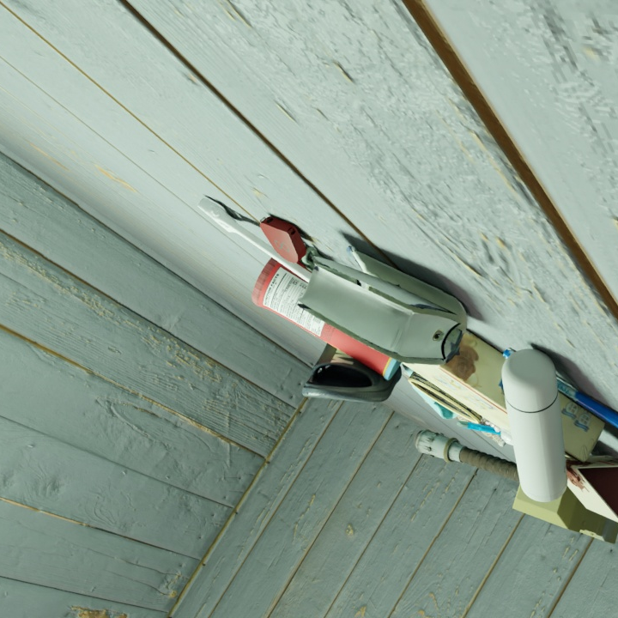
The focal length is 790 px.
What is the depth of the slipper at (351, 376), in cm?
113.3
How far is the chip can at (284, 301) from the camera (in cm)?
105.6
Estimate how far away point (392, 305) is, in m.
0.779
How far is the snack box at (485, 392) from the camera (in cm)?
94.3
